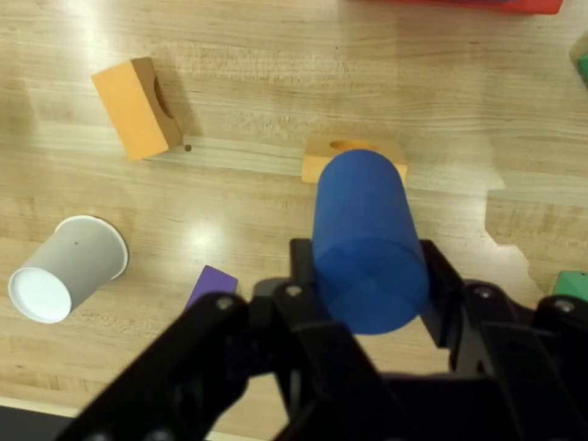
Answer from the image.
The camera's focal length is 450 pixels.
Distance of the cylinder @ (364, 202) from the lens (centimetres)? -> Judging by eye, the cylinder @ (364, 202) is 15.1 centimeters from the camera.
From where this photo was taken, how far away is pixel (478, 116) (centimetres)? -> The distance between the lens and pixel (478, 116) is 37.3 centimeters.
How much depth separates pixel (372, 159) from pixel (115, 184) (centimetres)? -> Along the optical axis, pixel (115, 184) lies beyond pixel (372, 159) by 24.3 centimeters.
Pixel (256, 372) vs pixel (442, 27), which is nearer the lens? -> Depth-wise, of pixel (256, 372) and pixel (442, 27), the nearer is pixel (256, 372).
Can you tell how far pixel (250, 70) is from the camera (centimetres)? -> The distance from the camera to pixel (250, 70) is 37.6 centimeters.
